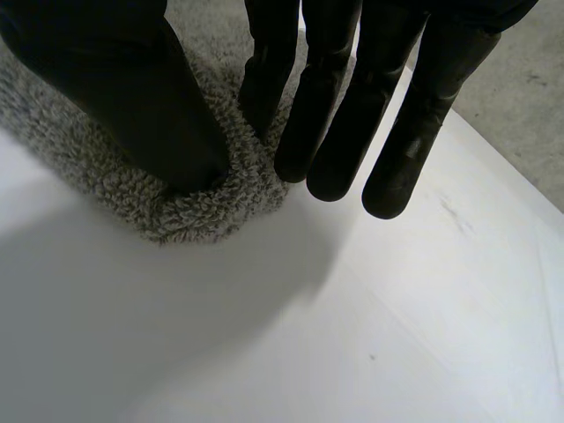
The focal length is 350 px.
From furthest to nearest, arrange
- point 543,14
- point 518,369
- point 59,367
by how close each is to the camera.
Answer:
point 543,14, point 518,369, point 59,367

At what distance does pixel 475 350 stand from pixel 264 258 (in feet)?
0.446

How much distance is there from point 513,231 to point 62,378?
39.3 cm

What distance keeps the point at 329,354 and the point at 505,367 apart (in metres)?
0.129

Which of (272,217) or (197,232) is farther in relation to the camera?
(272,217)

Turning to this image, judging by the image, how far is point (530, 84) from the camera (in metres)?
0.536

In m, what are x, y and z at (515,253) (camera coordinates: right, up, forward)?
(0.216, -0.041, 0.314)

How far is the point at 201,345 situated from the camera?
11.2 centimetres

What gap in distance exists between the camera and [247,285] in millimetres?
135

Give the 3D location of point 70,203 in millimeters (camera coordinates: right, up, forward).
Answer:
(-71, 2, 118)

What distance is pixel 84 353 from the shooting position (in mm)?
94

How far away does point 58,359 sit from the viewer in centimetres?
9.1

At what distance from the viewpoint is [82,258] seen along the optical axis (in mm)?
109

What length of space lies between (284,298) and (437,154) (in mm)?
296

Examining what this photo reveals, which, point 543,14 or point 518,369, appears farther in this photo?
point 543,14

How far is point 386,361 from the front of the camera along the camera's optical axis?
15.0cm

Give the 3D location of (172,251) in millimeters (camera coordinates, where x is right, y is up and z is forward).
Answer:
(-39, -16, 127)

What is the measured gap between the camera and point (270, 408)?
4.44 inches

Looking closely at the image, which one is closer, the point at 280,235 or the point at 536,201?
the point at 280,235

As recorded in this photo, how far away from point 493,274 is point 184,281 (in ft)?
0.795

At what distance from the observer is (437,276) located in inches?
8.49

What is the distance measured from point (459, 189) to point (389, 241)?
0.169 meters

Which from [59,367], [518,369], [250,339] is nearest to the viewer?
[59,367]
